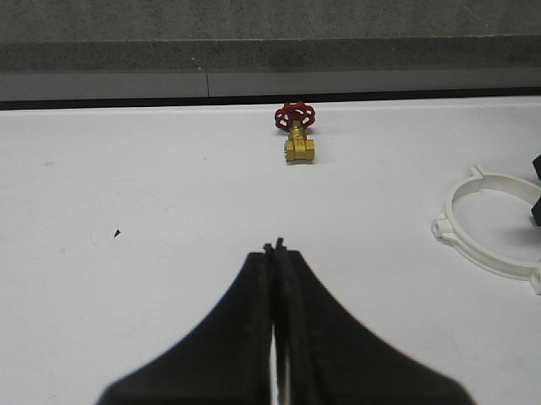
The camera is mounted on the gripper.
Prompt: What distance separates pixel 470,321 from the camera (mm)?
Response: about 351 millimeters

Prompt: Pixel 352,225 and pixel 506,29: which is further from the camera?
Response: pixel 506,29

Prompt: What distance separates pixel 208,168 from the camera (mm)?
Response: about 493 millimeters

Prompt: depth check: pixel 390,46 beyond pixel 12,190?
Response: yes

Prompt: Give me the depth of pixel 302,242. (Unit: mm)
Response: about 413 millimeters

